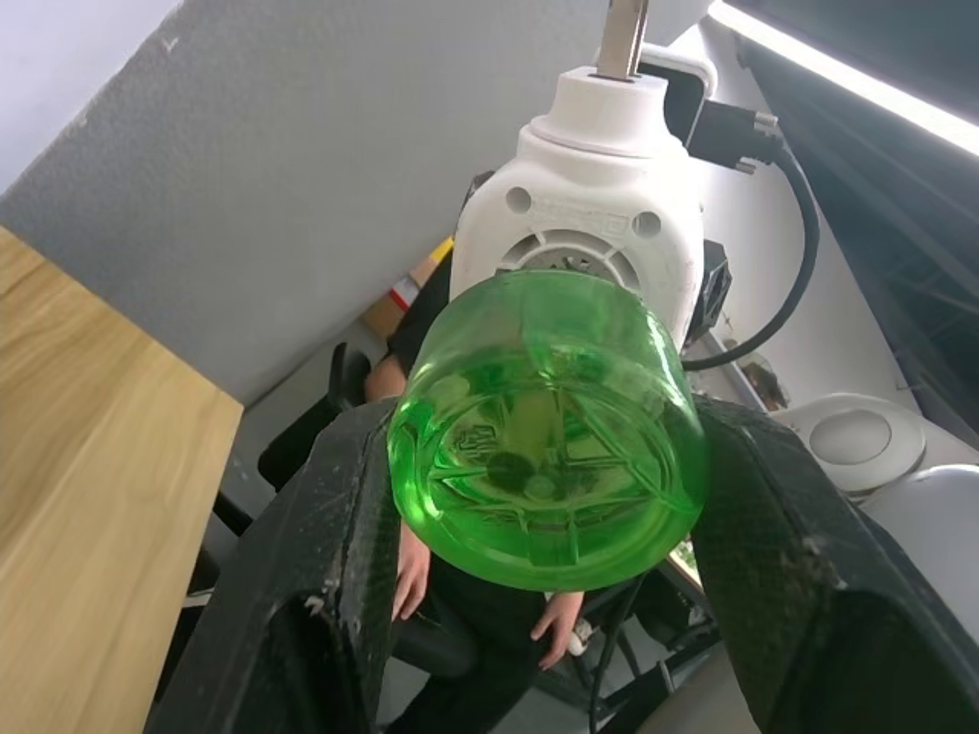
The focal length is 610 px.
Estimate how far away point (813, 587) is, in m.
0.061
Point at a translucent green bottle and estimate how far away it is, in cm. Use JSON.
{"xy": [548, 457], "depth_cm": 8.5}
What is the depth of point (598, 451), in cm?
8.3
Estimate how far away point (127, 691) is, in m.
0.300
